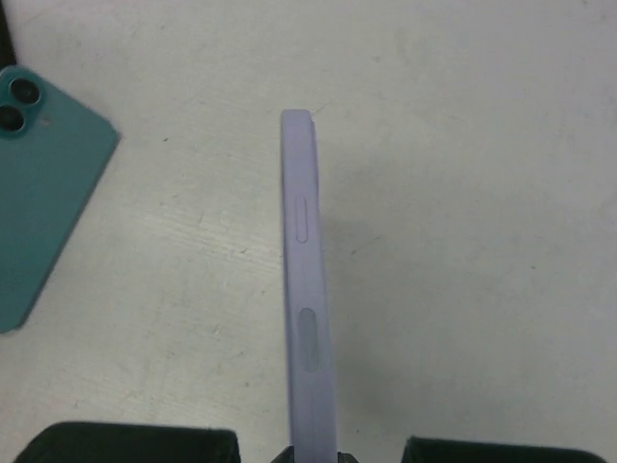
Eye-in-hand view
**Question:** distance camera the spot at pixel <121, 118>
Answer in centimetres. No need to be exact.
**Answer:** 25

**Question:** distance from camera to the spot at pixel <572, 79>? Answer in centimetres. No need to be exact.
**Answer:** 26

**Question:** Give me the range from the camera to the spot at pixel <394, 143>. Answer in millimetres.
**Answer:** 252

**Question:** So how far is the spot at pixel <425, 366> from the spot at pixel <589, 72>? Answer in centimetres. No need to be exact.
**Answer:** 21

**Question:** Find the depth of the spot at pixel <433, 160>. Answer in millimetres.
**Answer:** 253

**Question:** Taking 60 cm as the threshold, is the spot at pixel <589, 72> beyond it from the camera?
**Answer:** No

